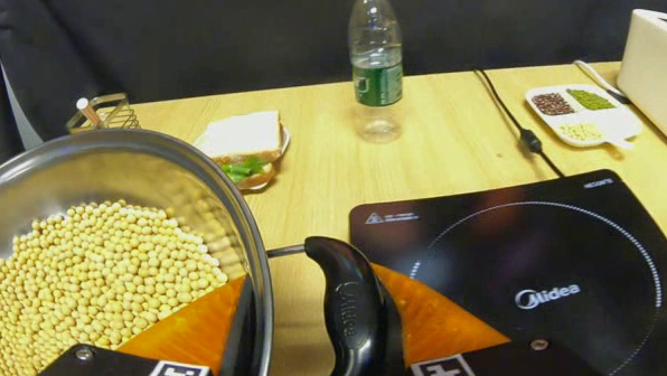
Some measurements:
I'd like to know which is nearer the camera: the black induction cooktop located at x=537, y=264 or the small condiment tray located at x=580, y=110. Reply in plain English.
The nearer one is the black induction cooktop.
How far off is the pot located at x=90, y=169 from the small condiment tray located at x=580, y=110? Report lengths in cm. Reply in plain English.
About 57.3 centimeters.
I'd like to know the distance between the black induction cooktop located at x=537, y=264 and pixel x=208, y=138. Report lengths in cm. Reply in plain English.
Roughly 40.2 centimeters in a straight line.
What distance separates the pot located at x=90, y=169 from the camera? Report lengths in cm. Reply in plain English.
I'd estimate 21.4 centimeters.
